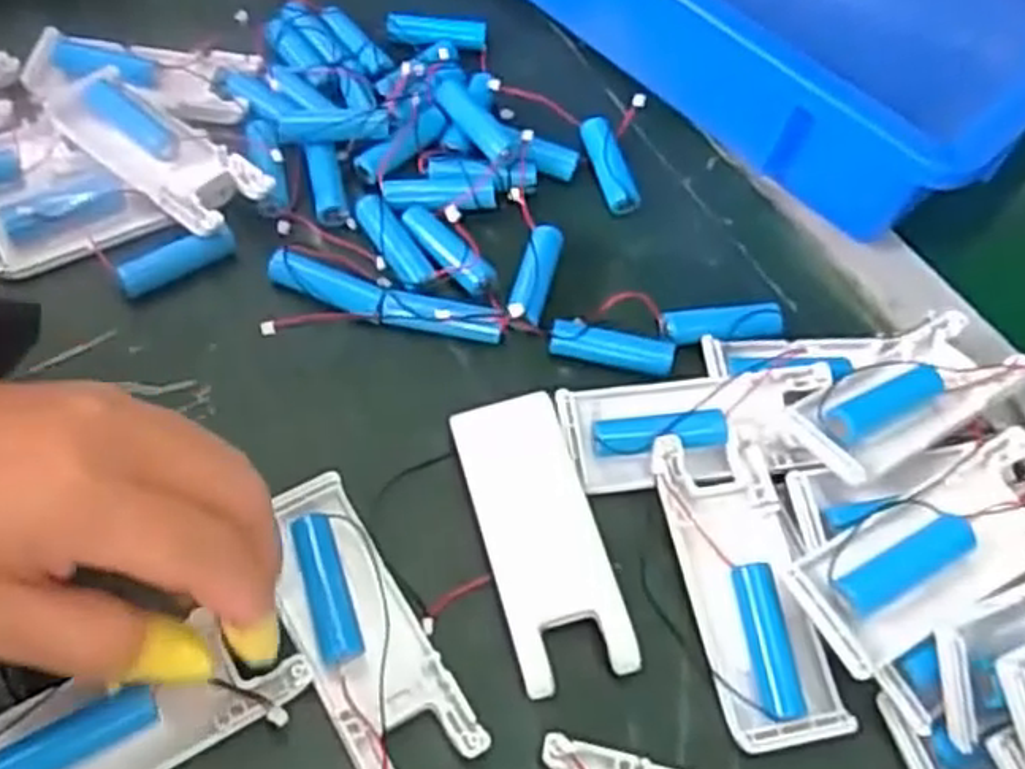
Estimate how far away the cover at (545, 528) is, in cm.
34.7
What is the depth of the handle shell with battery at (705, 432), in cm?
36.7
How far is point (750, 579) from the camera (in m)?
0.33
